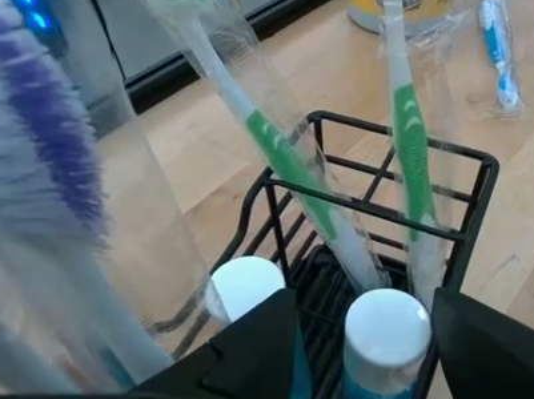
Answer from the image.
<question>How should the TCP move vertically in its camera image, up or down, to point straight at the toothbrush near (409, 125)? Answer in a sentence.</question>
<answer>I'd say up.</answer>
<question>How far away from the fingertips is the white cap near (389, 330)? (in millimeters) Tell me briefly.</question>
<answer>approx 10 mm</answer>
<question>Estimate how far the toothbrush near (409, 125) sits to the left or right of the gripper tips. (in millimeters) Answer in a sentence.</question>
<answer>That's 18 mm right.</answer>
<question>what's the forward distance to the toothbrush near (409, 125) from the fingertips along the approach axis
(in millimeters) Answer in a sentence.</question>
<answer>The toothbrush near (409, 125) is 49 mm ahead.</answer>
